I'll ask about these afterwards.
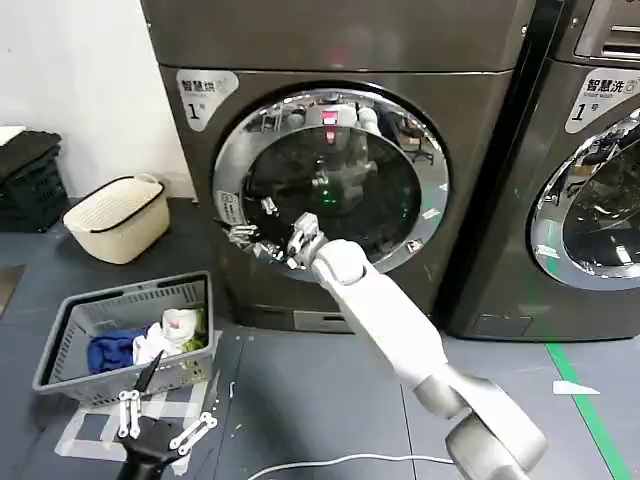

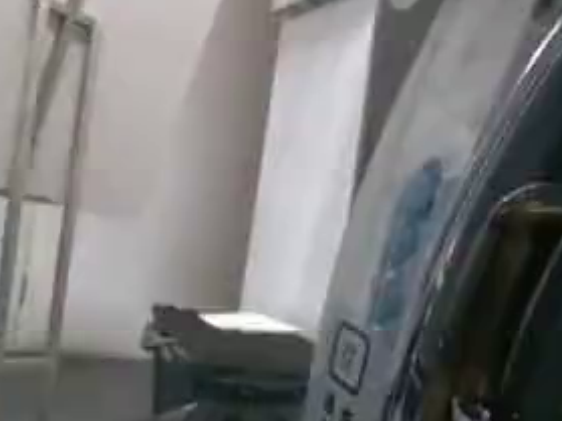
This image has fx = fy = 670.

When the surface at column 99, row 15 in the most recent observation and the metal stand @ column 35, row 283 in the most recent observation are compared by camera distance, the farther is the metal stand @ column 35, row 283 in the most recent observation.
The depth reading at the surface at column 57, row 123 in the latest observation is 4.6 ft.
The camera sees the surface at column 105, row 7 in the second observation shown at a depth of 4.7 ft.
